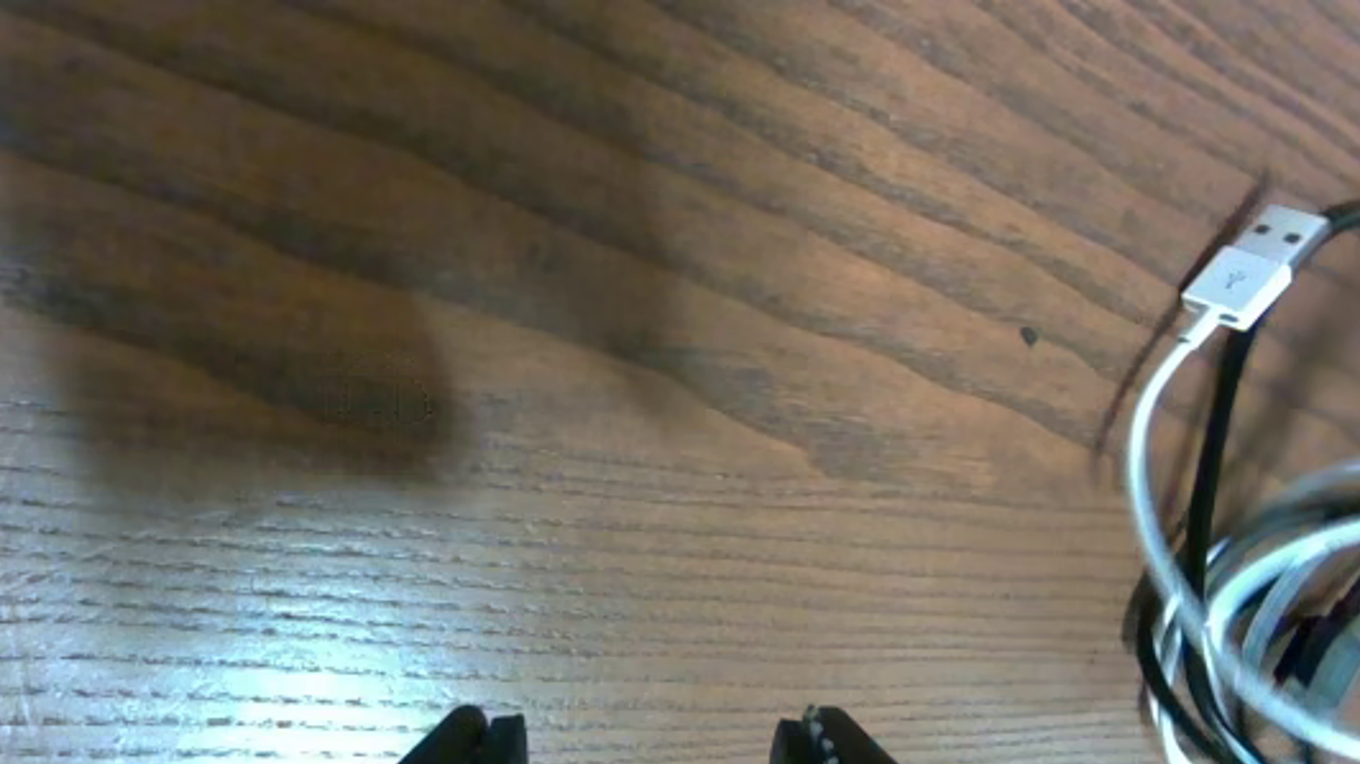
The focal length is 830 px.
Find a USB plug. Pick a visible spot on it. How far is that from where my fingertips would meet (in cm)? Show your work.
Where the fingertips would meet: at (642, 754), depth ≈ 9.5 cm
USB plug: at (1248, 272), depth ≈ 17.2 cm
Forward = object depth - fingertip depth = 17.2 - 9.5 = 7.7 cm
Right of the fingertips ≈ 12.6 cm
Down from the fingertips ≈ -7.3 cm
Distance = sqrt(forward^2 + right^2 + down^2) = sqrt(7.7^2 + 12.6^2 + (-7.3)^2) = 16.5 cm
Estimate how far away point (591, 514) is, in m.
0.13
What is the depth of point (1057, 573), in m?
0.18
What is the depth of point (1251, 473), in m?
0.20
